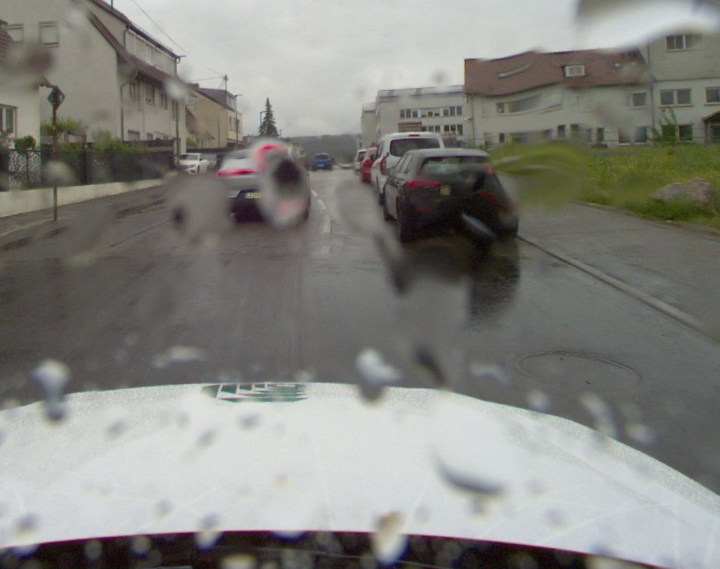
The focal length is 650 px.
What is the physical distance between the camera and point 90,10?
3218 centimetres

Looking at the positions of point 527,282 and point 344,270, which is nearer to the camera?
point 344,270

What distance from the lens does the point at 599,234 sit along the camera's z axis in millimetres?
10712

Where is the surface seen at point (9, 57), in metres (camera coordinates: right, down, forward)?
(-13.19, -8.16, 21.40)

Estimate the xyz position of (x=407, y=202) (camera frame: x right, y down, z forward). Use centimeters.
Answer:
(64, -125, 1005)

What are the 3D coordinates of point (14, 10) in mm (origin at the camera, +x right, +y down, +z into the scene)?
(-18722, -14288, 30355)

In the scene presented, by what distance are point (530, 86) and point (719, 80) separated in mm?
15146

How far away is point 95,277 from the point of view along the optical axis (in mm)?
7551

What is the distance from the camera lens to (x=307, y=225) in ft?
40.5

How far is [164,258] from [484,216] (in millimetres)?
4674

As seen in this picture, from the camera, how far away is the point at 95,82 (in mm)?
31314

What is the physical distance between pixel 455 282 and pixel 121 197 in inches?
550

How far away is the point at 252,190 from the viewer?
41.0 feet

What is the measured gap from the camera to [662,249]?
9197 millimetres

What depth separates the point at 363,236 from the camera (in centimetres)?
1098

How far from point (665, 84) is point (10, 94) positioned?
57.7 meters

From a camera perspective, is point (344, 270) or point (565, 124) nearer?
point (344, 270)

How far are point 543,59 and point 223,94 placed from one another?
33.2 metres

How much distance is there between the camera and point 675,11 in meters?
62.4

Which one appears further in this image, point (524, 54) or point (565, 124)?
point (524, 54)

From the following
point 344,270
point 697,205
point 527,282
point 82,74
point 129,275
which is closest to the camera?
point 129,275

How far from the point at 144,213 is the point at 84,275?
9.45m

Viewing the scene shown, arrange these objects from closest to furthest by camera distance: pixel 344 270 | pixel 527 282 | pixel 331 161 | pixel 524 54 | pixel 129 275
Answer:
pixel 129 275, pixel 344 270, pixel 527 282, pixel 331 161, pixel 524 54
